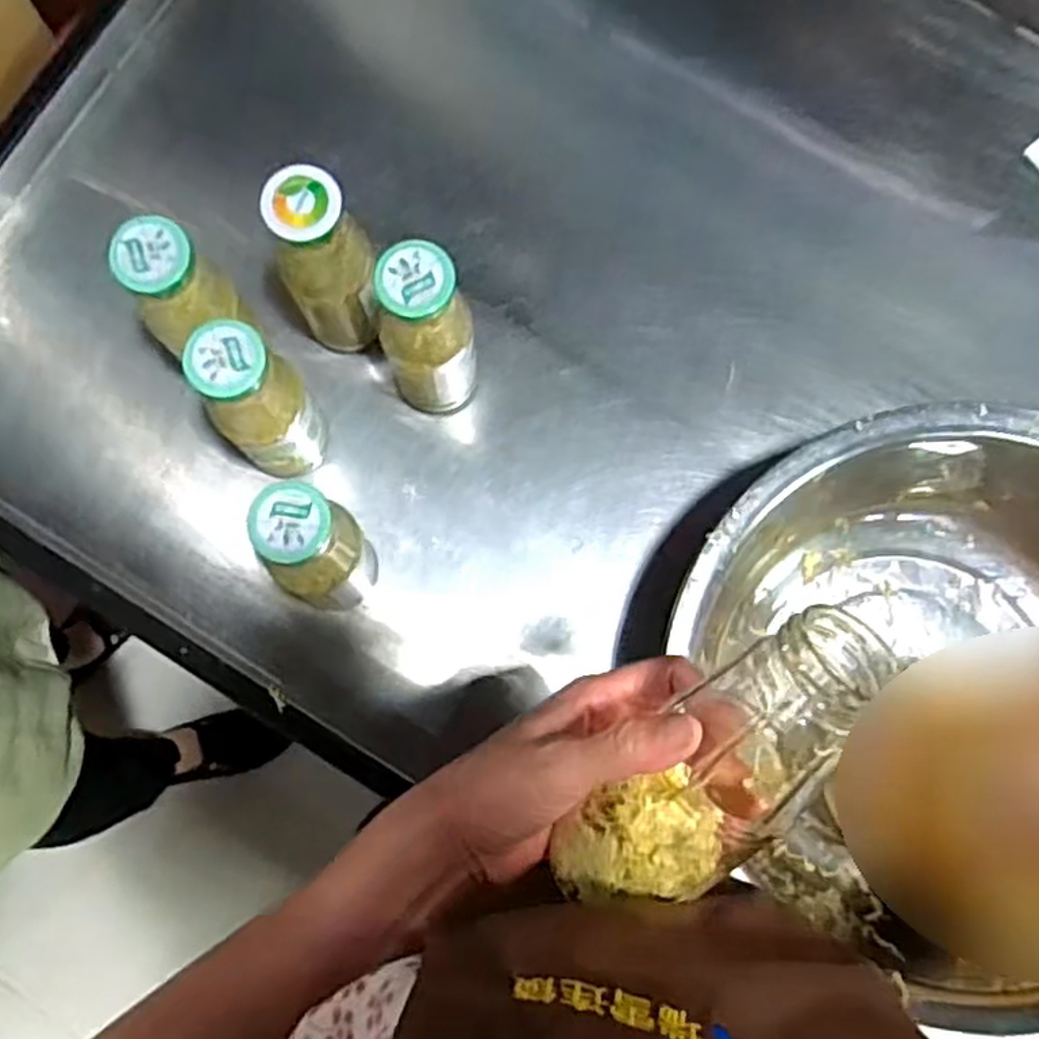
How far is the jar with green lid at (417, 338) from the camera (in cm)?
60.9
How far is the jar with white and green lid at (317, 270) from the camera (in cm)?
62.2
